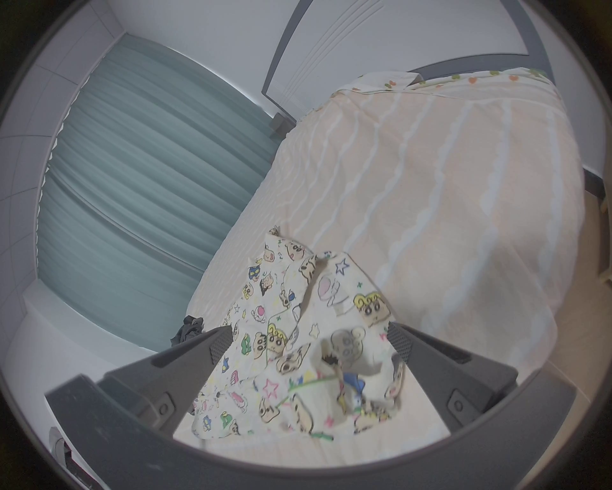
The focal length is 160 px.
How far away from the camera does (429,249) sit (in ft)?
0.474

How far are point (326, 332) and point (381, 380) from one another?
0.092 m

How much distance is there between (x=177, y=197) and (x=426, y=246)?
1786 mm

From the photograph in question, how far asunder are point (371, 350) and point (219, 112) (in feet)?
6.084

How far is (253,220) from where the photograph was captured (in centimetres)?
78.2

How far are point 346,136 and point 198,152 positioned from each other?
4.902 ft

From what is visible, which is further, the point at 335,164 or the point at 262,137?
the point at 262,137

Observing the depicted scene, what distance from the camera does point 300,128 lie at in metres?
0.591

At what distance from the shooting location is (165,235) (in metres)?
1.320

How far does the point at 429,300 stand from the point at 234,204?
5.528ft

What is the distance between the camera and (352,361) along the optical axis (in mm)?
146

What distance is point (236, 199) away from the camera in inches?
59.81

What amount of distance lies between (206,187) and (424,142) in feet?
5.431

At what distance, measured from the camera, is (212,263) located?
1.236 meters

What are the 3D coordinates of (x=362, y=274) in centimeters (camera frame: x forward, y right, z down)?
(19.6, 7.0, 3.6)

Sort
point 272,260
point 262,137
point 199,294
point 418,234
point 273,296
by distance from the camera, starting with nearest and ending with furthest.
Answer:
1. point 418,234
2. point 273,296
3. point 272,260
4. point 199,294
5. point 262,137

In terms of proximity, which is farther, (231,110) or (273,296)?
(231,110)

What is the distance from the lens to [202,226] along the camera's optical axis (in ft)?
4.803

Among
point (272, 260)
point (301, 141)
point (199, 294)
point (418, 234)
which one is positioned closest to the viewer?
point (418, 234)

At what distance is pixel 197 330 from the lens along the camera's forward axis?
59.1 centimetres

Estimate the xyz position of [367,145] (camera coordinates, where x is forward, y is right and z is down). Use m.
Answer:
(0.279, 0.120, -0.191)

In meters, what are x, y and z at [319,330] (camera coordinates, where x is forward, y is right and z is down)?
(0.202, 0.018, 0.111)

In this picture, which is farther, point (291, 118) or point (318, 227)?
point (291, 118)
